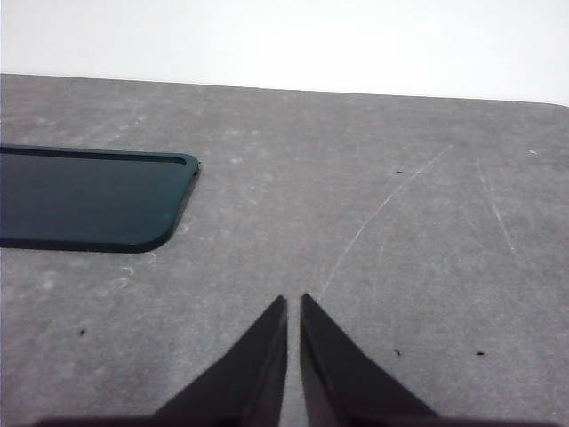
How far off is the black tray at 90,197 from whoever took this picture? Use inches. 14.3
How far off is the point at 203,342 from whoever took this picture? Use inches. 9.7
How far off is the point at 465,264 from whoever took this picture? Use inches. 12.7
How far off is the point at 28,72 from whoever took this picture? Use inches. 26.4
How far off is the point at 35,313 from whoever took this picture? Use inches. 10.1
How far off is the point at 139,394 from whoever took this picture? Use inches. 8.5
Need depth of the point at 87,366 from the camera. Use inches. 9.0
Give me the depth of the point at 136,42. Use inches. 25.5
